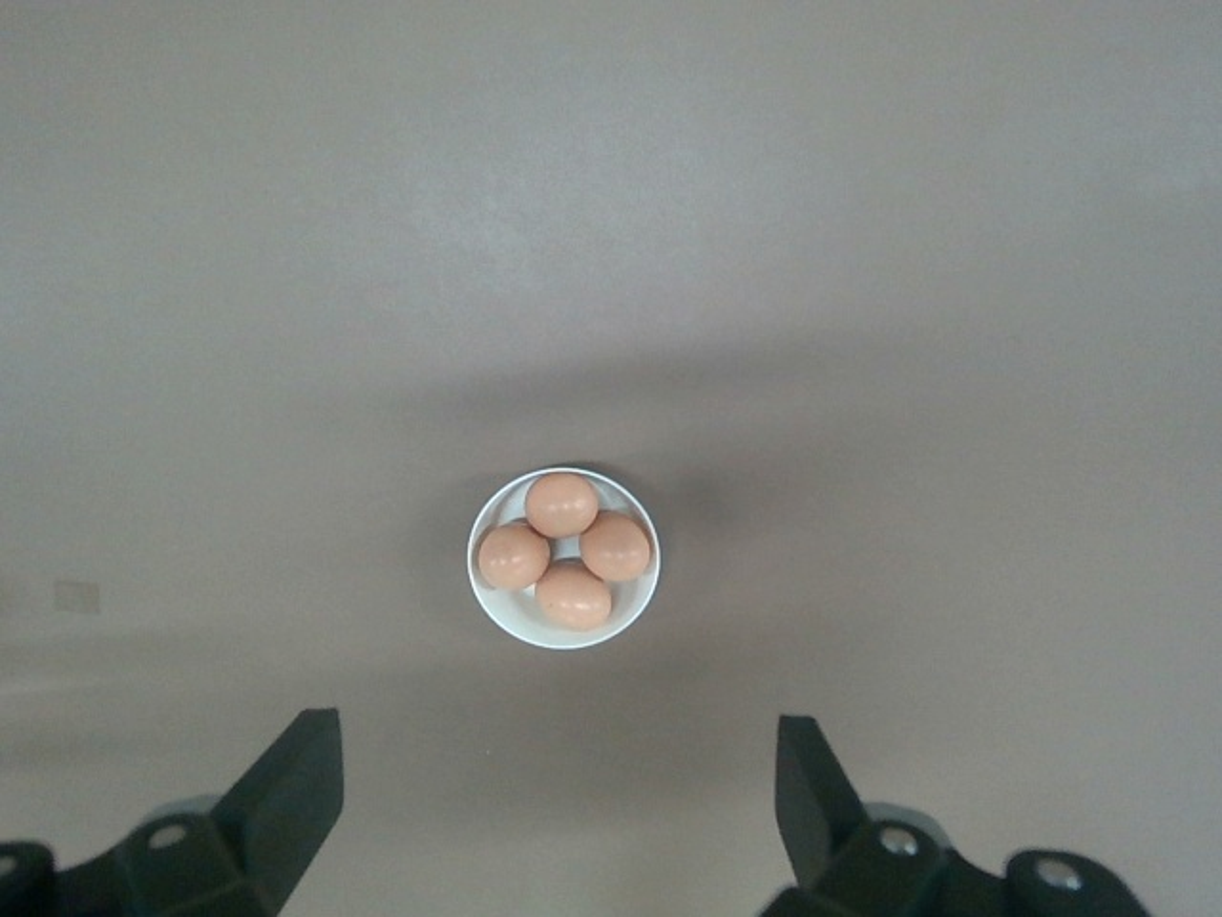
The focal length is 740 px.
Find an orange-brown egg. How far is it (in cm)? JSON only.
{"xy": [516, 554], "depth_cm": 45.4}
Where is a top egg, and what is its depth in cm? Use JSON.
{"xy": [562, 501], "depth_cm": 45.4}
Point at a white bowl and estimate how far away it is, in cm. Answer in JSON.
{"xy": [516, 610], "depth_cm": 47.8}
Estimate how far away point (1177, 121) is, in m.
0.455
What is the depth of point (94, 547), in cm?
49.6
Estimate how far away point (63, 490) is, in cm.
48.7
